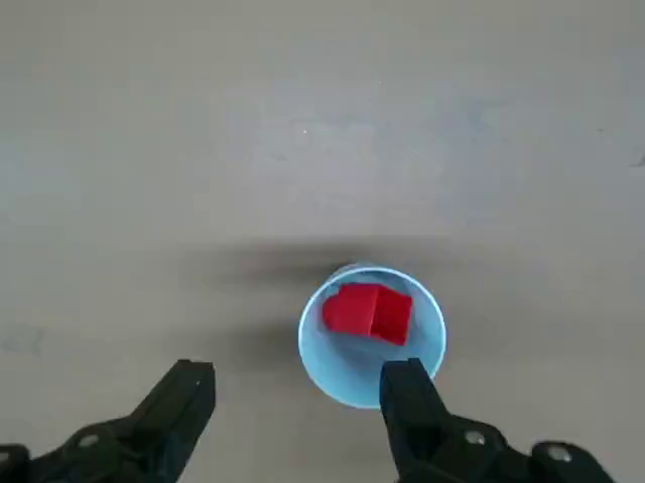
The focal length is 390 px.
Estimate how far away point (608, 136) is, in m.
0.27
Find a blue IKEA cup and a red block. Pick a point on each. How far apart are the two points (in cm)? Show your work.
Blue IKEA cup: at (344, 362), depth ≈ 24.3 cm
Red block: at (366, 309), depth ≈ 23.0 cm
Difference in the image plane ≈ 3.8 cm
Depth difference = 24.3 − 23.0 = 1.3 cm
Total distance = √(difference in the image plane² + depth difference²) = √(3.8² + 1.3²) = 4.0 cm
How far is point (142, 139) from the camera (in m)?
0.27
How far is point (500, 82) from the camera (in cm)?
26.5
